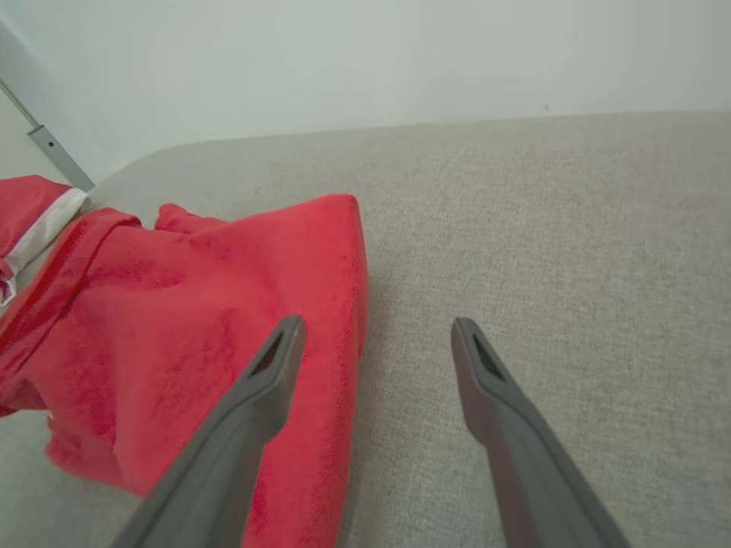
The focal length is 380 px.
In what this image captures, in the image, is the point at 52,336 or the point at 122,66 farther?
the point at 122,66

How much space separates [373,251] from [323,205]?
0.238 feet

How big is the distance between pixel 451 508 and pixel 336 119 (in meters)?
0.728

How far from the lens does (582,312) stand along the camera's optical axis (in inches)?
6.58

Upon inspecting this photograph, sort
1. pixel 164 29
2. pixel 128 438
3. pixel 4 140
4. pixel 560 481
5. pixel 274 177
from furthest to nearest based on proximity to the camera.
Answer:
pixel 4 140 → pixel 164 29 → pixel 274 177 → pixel 128 438 → pixel 560 481

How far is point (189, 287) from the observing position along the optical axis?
193 millimetres

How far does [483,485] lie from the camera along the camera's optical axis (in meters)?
0.132

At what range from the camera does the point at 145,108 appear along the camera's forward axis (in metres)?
0.941

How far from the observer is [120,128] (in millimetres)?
1038

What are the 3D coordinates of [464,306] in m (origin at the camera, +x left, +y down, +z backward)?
(-0.050, 0.017, -0.188)

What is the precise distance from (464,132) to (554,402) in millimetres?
262

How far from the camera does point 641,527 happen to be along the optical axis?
109 millimetres

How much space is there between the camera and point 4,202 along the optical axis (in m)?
0.410

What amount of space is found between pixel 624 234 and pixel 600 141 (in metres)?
0.111

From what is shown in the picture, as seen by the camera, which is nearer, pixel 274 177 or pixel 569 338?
pixel 569 338

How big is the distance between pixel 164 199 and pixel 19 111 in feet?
2.984

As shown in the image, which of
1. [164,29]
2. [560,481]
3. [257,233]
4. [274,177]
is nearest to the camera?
[560,481]

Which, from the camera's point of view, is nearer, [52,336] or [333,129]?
[52,336]

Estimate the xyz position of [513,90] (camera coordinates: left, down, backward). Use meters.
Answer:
(-0.225, -0.281, -0.576)

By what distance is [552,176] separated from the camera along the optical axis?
0.248 m

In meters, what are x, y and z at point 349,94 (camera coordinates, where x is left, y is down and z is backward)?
(0.030, -0.324, -0.694)

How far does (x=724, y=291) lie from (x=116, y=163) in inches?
55.58

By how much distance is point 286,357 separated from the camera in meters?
0.090
